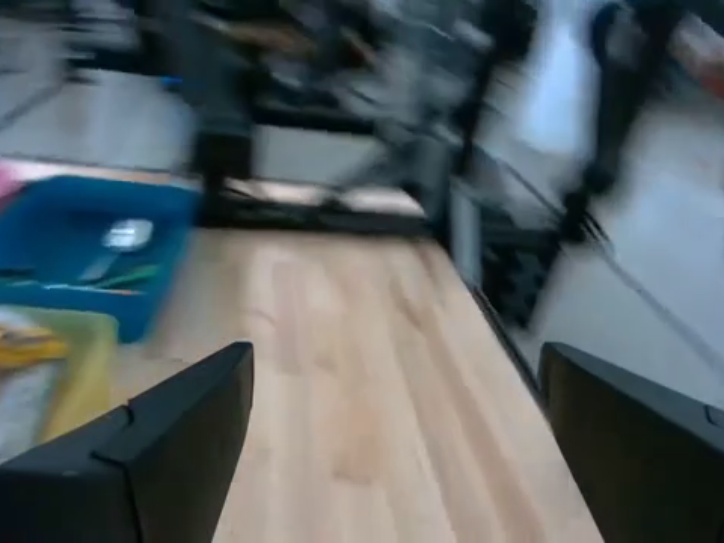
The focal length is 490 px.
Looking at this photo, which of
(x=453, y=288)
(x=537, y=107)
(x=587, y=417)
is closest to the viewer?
(x=587, y=417)

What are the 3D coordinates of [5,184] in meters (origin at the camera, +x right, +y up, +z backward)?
(-0.448, 0.109, -0.602)

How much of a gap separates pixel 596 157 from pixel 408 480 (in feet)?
1.915

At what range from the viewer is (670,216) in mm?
3804

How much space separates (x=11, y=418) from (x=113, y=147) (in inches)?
122.33

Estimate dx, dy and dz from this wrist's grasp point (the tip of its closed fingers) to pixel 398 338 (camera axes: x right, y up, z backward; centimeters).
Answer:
(3.5, -5.9, -46.8)

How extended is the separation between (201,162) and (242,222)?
10.9cm

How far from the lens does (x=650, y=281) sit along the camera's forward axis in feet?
9.655

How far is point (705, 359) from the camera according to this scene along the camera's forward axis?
237.4 cm

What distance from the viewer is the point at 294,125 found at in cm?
119.9

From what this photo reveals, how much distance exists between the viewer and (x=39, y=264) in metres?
0.569

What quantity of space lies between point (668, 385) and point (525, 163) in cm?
250.6

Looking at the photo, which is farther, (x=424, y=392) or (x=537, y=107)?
(x=537, y=107)

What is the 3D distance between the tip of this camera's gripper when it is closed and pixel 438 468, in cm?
36.0

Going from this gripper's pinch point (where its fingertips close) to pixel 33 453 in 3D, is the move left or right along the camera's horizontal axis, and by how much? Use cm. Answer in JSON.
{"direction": "left", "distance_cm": 5.0}

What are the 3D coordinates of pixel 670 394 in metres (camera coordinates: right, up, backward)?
(0.050, -0.020, -0.079)

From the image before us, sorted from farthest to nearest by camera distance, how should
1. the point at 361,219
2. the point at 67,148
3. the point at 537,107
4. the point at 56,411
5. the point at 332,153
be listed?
the point at 537,107 → the point at 67,148 → the point at 332,153 → the point at 361,219 → the point at 56,411

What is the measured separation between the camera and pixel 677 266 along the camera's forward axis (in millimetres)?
3152

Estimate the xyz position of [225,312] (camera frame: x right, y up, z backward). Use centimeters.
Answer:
(-15.8, -4.8, -56.1)

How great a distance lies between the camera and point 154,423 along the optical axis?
0.068 meters

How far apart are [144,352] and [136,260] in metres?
0.168

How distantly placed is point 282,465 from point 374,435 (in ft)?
0.297

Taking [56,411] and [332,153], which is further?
[332,153]

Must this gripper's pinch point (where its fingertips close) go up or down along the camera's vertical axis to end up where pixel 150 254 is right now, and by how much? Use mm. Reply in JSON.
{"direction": "up", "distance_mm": 42}

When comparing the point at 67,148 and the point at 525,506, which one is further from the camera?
the point at 67,148

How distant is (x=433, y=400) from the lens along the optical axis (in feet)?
1.645

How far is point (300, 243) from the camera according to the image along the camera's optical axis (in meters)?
0.729
